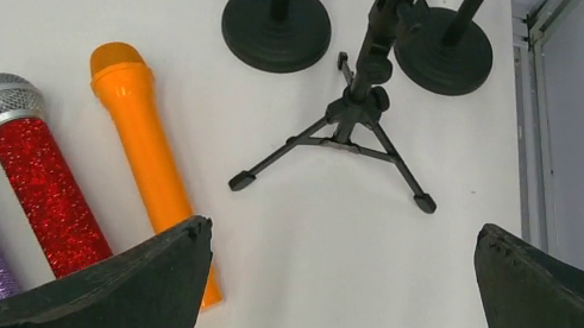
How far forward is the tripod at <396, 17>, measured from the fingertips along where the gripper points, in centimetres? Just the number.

15.4

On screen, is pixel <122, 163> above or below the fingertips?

above

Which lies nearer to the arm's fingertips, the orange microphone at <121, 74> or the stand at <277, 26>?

orange microphone

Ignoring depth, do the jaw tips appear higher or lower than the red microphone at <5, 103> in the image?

lower

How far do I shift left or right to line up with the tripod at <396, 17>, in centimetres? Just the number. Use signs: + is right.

2.9

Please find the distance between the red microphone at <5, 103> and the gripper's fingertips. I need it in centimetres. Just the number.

32.0

